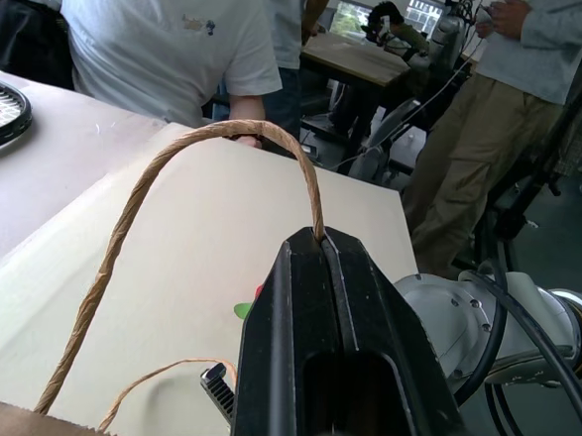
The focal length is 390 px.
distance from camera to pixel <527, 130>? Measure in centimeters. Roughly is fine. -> Close to 117 centimeters.
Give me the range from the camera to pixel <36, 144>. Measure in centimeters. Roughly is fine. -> Roughly 48 centimeters.
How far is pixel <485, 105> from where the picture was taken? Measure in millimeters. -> Depth: 1198 millimeters.
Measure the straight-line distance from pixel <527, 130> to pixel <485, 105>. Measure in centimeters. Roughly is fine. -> ~14 centimeters
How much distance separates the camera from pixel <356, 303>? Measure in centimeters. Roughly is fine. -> It's 7 centimeters away.
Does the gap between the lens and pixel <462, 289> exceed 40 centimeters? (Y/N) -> N
